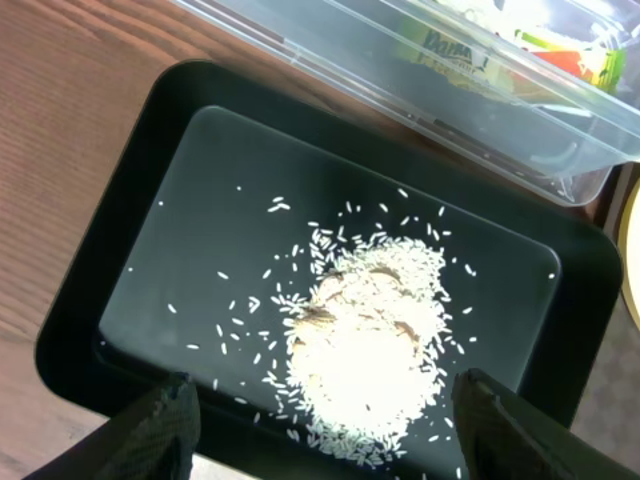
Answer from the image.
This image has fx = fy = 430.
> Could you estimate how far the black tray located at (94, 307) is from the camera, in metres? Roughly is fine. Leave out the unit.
0.25
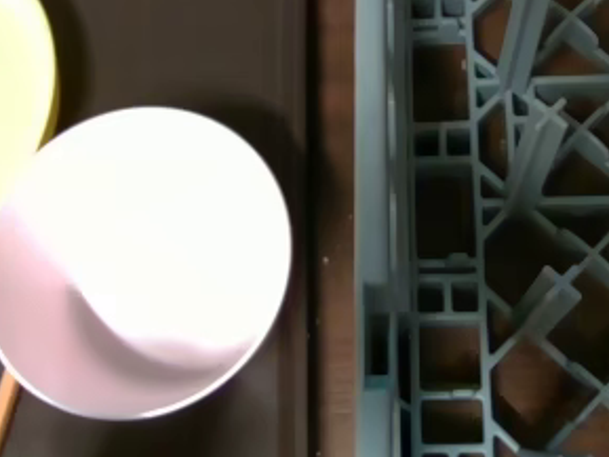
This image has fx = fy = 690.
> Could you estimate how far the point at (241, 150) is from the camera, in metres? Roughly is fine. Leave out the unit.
0.27
